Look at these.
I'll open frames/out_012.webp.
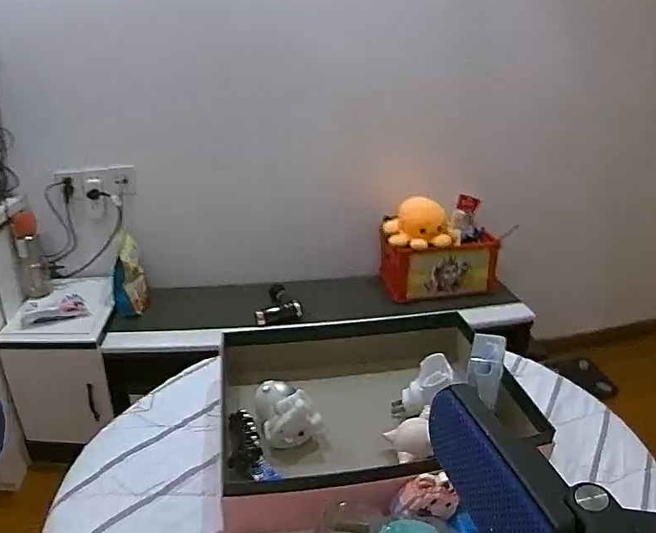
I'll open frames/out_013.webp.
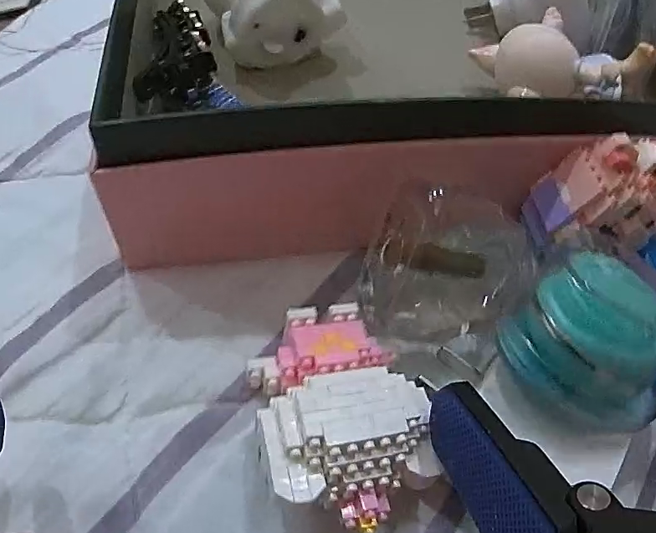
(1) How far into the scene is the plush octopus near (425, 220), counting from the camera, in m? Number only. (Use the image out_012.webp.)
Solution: 1.39
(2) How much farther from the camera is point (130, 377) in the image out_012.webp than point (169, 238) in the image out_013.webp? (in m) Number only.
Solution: 1.09
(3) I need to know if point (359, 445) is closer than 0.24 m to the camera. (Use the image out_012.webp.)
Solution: no
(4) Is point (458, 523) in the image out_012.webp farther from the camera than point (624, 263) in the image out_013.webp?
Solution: yes
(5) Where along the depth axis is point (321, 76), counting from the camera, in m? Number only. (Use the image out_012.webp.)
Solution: 1.40
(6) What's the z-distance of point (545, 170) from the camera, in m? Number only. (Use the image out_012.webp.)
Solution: 1.62
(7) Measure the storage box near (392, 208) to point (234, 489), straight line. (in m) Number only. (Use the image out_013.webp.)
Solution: 0.09
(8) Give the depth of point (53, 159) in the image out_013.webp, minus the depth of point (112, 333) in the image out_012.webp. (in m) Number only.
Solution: -1.07
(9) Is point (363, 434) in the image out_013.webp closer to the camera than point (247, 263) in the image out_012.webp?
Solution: yes
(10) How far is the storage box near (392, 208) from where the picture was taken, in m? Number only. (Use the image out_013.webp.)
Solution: 0.15
